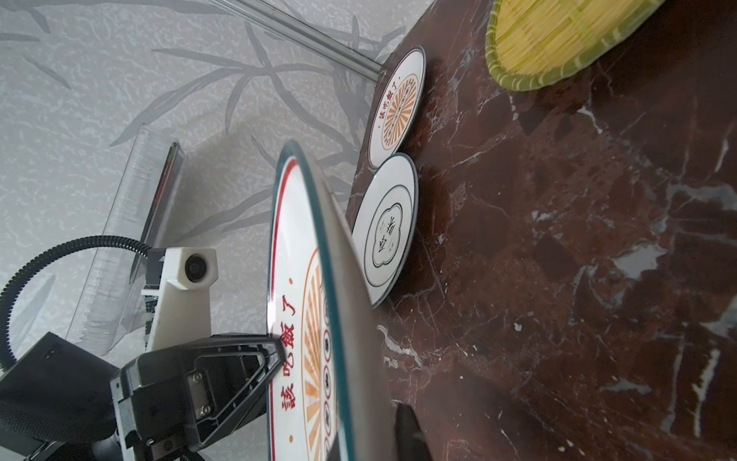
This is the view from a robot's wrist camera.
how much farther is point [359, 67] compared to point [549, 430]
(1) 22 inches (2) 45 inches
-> (1)
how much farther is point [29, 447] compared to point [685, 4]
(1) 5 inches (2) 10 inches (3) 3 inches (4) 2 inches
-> (3)
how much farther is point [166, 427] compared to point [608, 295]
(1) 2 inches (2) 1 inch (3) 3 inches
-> (1)
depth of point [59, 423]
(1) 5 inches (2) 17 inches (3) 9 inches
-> (3)
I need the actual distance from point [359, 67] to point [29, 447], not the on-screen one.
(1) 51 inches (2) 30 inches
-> (2)
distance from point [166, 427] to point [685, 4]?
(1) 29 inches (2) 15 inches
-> (2)
